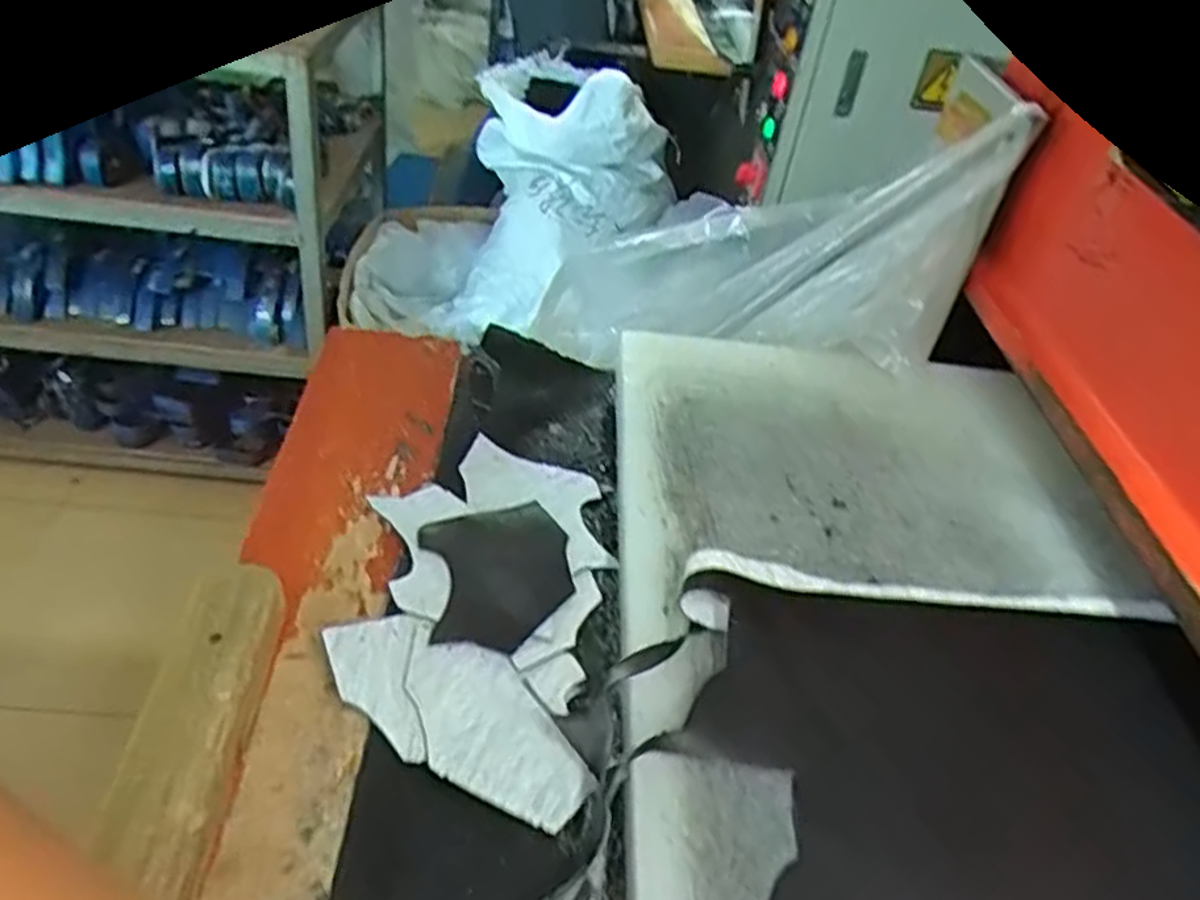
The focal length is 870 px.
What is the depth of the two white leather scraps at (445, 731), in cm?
48.5
